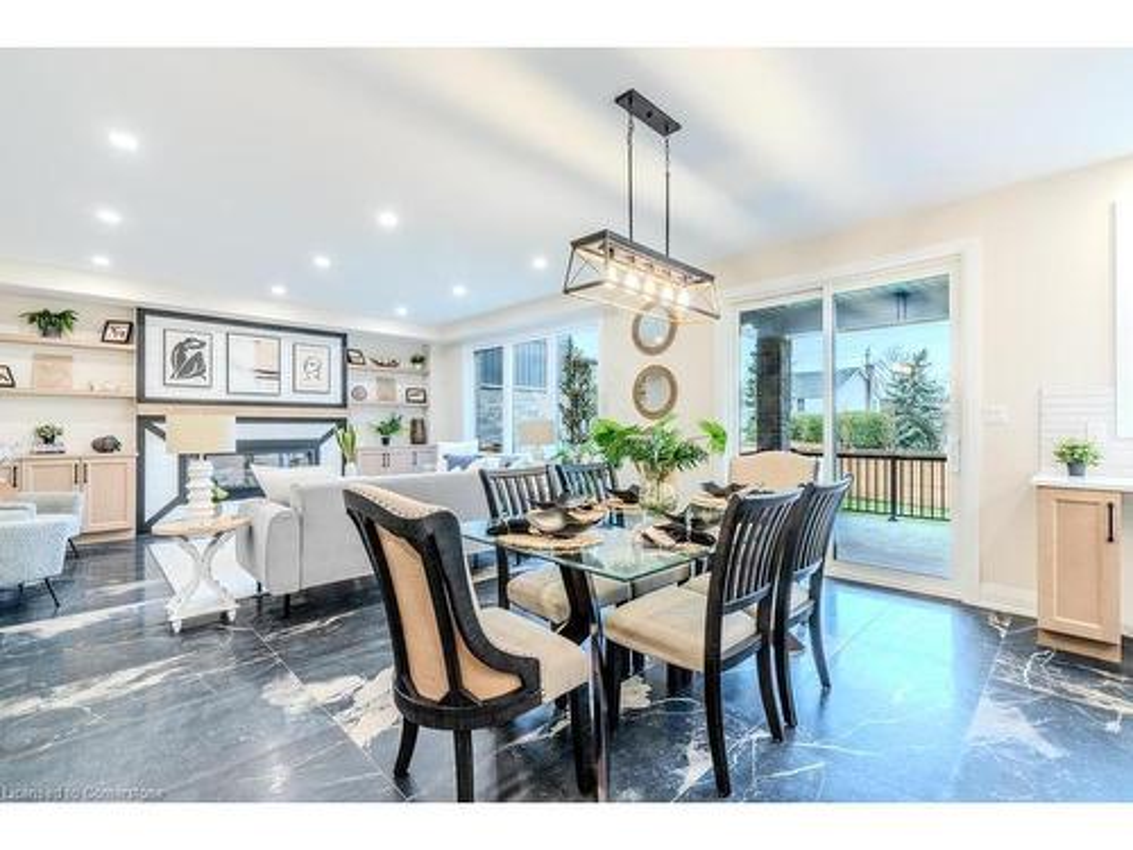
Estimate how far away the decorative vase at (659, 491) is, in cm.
249.1
